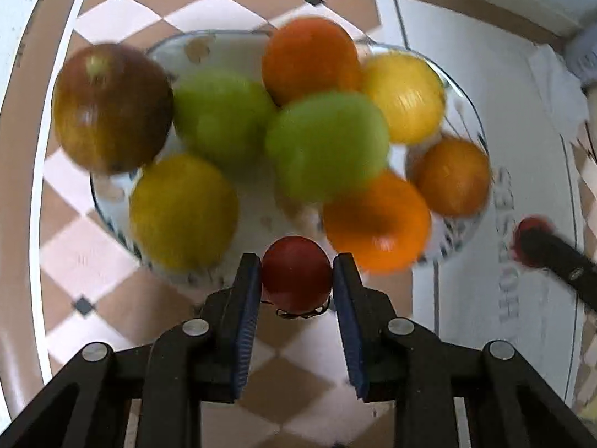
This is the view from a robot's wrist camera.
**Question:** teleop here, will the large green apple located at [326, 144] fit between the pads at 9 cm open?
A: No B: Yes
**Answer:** B: Yes

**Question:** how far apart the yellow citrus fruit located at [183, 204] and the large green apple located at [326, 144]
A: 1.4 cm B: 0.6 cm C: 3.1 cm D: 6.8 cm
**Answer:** D: 6.8 cm

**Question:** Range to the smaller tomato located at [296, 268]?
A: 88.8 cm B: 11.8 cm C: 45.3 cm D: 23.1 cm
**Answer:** B: 11.8 cm

